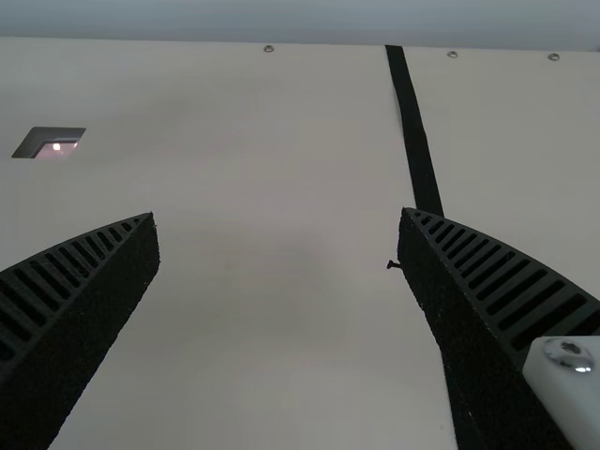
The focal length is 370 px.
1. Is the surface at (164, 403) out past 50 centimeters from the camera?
no
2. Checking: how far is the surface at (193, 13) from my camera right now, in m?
approximately 0.538 meters
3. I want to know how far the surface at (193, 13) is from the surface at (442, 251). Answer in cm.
approximately 57.9 centimeters
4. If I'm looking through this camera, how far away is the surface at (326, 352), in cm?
approximately 27.1 centimeters
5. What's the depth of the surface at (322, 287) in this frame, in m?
approximately 0.303 meters
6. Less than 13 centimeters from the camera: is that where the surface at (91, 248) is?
yes
